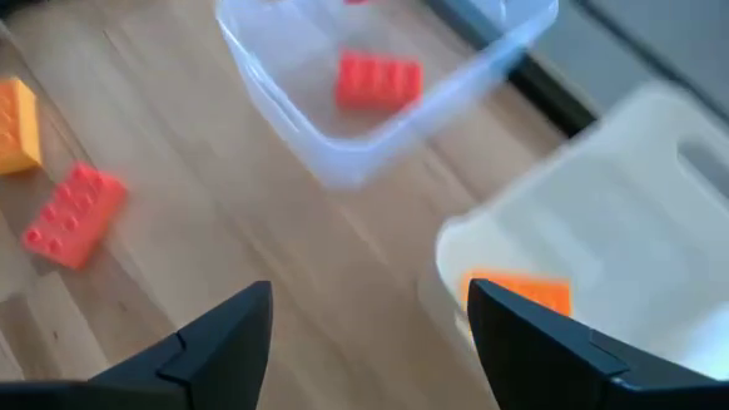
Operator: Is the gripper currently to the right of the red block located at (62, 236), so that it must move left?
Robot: yes
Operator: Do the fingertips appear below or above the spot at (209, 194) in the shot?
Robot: below
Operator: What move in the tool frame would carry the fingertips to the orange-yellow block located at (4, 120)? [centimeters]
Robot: left by 24.9 cm, up by 2.5 cm and forward by 20.0 cm
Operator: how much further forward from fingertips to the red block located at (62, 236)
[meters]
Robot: 0.148 m
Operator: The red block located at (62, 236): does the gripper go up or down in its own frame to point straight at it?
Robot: down
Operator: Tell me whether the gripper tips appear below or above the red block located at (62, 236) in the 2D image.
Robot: below
